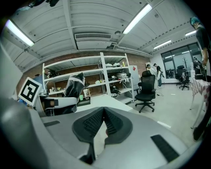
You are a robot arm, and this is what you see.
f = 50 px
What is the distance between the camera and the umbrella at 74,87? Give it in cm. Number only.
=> 16.9
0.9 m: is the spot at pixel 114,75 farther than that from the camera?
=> yes
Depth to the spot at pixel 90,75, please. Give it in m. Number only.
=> 1.949
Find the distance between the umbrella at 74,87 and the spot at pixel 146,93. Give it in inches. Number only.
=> 73.5
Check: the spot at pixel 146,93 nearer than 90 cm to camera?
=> no
